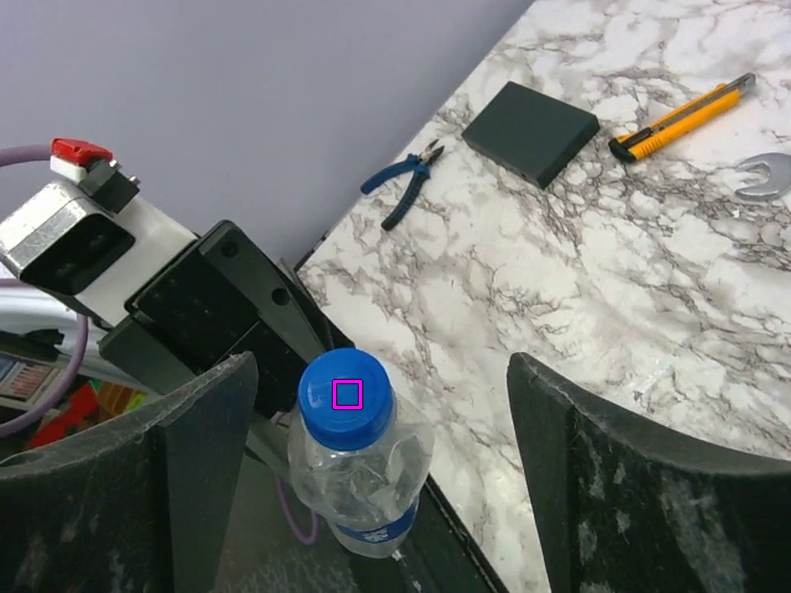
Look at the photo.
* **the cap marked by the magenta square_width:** 29 mm
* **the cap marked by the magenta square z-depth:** 149 mm
